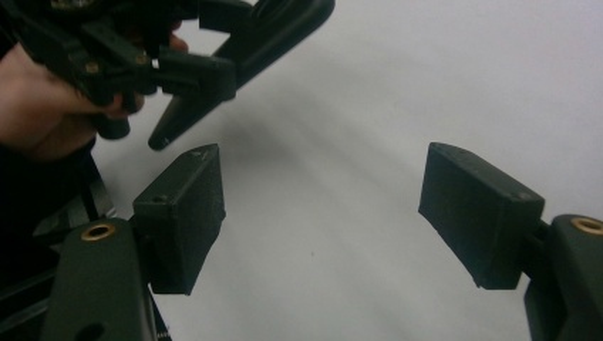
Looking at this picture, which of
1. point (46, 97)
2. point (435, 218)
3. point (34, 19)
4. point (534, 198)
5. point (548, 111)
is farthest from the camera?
point (548, 111)

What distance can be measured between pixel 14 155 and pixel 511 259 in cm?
28.3

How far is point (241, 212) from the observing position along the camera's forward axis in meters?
0.25

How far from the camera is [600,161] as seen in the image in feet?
0.59

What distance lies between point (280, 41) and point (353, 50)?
17.1 cm

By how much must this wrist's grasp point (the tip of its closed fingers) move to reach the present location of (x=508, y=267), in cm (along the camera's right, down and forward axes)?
(3.8, 1.6, -4.3)

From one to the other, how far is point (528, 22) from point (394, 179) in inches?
7.09

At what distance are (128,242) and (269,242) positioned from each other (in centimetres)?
16.7

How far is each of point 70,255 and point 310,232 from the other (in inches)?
6.68

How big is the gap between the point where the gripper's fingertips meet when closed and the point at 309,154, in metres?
0.15

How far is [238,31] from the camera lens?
0.684 feet

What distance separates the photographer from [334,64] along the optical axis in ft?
1.01

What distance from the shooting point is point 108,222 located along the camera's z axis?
0.07 meters

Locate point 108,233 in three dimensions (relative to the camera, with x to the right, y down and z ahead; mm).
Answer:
(-44, 14, 70)

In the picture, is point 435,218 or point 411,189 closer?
point 435,218

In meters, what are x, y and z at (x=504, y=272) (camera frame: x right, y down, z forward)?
(0.047, 0.023, 0.070)

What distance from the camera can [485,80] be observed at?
23.8cm

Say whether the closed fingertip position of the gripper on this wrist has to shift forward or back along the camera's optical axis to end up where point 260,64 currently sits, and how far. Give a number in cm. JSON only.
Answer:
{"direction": "forward", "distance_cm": 5.5}

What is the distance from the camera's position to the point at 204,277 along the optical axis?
9.17 inches

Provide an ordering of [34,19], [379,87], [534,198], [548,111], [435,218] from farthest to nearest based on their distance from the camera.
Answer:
[379,87], [548,111], [34,19], [435,218], [534,198]

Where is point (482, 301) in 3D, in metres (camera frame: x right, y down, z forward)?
(0.098, 0.071, 0.165)

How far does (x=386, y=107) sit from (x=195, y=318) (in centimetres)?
21.9

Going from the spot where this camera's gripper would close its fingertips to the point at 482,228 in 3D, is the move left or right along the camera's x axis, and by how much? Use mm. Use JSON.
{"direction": "right", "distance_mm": 33}

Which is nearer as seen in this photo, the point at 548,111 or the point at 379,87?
the point at 548,111

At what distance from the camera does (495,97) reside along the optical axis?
0.23 meters

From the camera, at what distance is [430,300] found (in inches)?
6.83

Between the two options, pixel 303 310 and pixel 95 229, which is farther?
pixel 303 310
